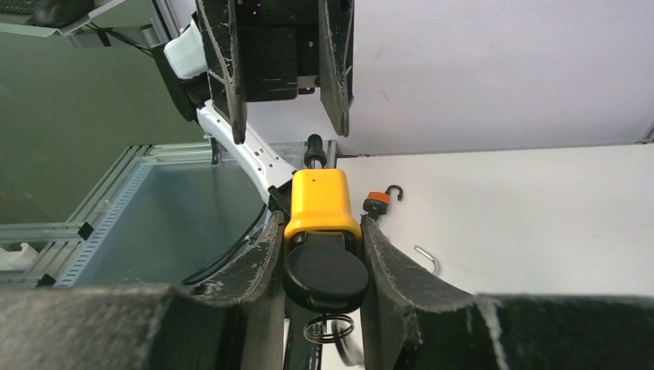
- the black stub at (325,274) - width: 0.024 m.
